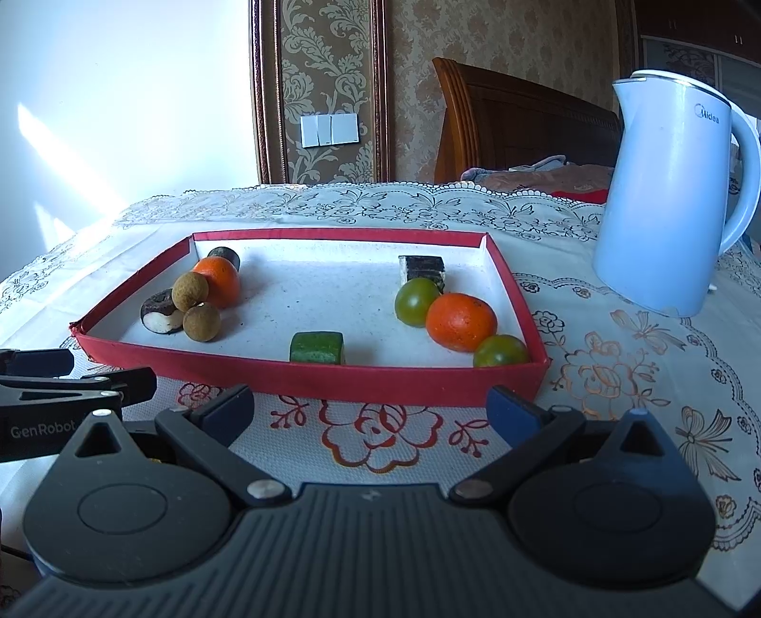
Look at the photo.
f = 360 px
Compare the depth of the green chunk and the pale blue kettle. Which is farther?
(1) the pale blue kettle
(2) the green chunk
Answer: 1
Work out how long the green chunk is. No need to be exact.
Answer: 1 in
